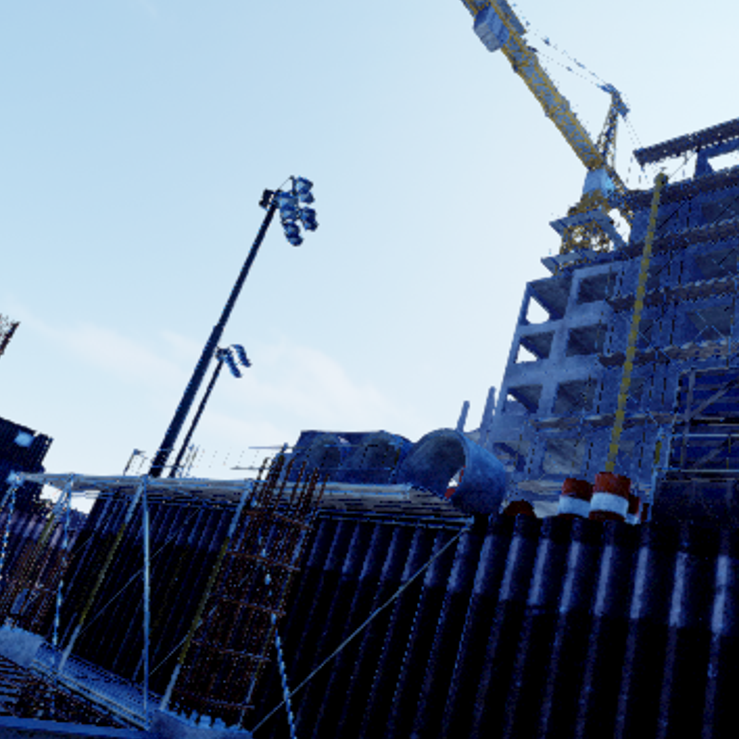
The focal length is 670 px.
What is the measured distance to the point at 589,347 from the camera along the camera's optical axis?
148 ft

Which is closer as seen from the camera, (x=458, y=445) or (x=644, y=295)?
(x=458, y=445)

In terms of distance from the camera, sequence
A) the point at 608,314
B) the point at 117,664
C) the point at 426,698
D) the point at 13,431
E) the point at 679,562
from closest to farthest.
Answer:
the point at 679,562 → the point at 426,698 → the point at 117,664 → the point at 608,314 → the point at 13,431

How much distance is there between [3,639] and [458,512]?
612 cm

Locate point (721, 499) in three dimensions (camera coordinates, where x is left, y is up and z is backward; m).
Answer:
(-4.77, -1.77, -8.31)

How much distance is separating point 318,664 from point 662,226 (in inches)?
1622

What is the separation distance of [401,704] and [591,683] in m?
3.10

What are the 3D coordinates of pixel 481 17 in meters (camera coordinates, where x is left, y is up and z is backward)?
(-9.59, 28.71, -54.63)

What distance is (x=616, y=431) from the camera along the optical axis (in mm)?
33624

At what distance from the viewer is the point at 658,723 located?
6.92 m

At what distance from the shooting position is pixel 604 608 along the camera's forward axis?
8.01 meters

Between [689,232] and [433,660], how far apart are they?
3566 centimetres

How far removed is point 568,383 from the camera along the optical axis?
135ft

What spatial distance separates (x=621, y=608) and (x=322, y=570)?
5980mm

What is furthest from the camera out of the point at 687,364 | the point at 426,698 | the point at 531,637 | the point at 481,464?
the point at 687,364

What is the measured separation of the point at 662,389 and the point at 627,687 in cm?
3145

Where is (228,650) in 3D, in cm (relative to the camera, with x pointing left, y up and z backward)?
(113, -240, -588)

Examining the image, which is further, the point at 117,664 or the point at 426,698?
the point at 117,664

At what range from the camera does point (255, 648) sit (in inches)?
239

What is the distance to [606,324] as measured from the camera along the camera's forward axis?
4094cm

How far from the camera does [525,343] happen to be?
154 ft

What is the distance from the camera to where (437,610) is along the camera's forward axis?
10073mm
